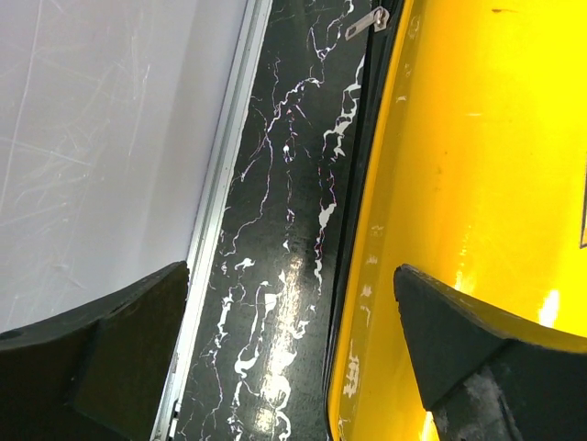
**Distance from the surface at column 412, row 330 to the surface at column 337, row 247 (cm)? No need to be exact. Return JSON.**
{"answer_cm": 25}

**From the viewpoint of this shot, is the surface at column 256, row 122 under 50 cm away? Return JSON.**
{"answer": true}

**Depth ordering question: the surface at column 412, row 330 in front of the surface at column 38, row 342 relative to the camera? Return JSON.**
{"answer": false}

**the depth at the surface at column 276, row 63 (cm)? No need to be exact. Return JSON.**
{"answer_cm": 40}

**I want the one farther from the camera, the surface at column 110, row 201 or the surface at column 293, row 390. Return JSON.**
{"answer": "surface at column 293, row 390"}

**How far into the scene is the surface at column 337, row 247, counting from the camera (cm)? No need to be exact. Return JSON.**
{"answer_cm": 38}

